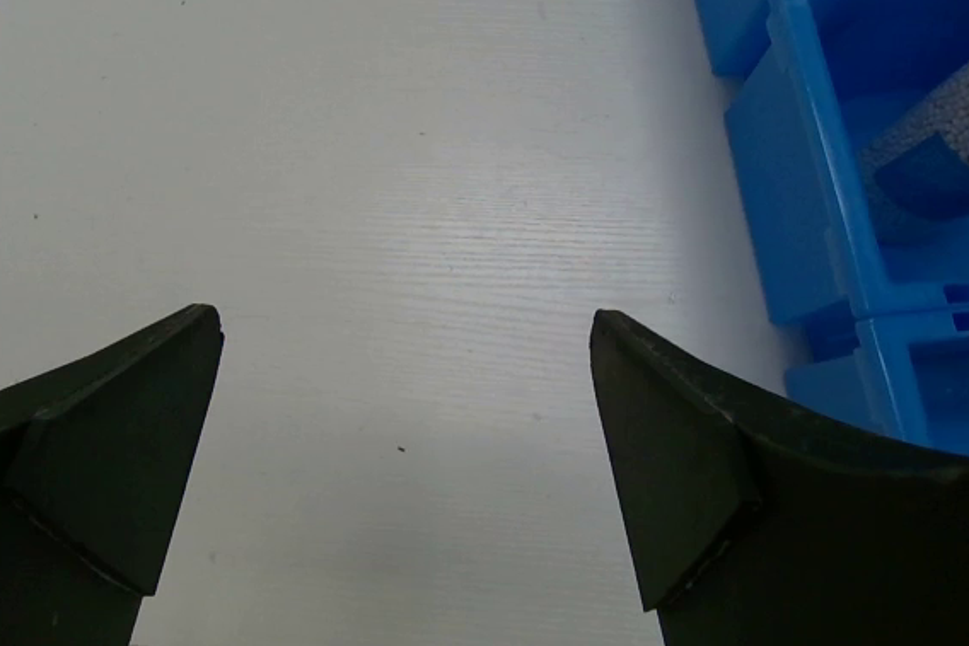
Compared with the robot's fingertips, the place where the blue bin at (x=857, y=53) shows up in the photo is higher.
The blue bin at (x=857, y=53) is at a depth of 35.2 cm.
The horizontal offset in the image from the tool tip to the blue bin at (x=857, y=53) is 23.3 cm right.
